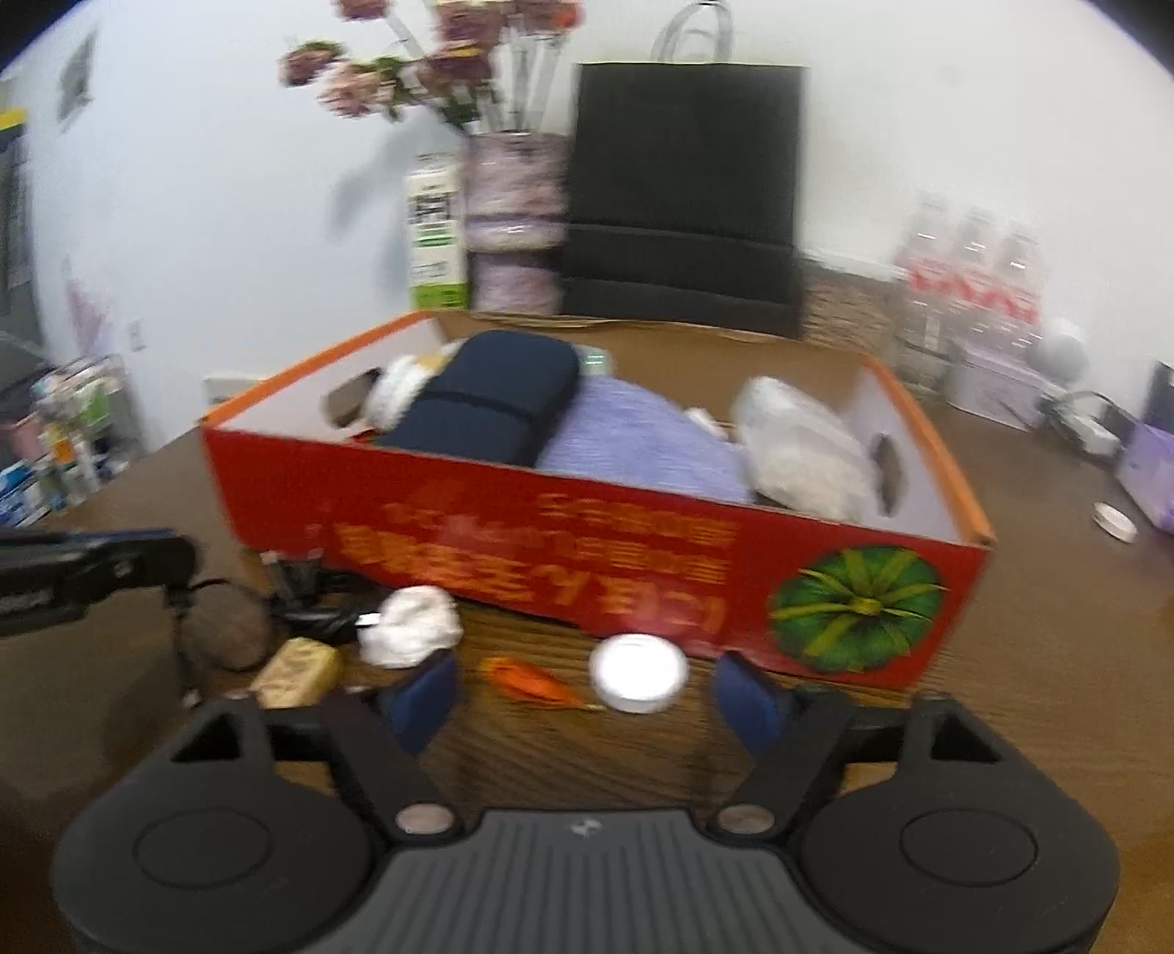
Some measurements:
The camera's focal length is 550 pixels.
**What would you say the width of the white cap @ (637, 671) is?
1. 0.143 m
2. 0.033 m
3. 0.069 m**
2

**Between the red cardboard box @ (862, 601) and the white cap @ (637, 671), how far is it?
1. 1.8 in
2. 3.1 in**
2

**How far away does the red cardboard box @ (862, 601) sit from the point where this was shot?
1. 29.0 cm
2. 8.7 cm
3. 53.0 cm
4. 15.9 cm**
4

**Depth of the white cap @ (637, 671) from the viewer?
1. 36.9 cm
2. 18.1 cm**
2

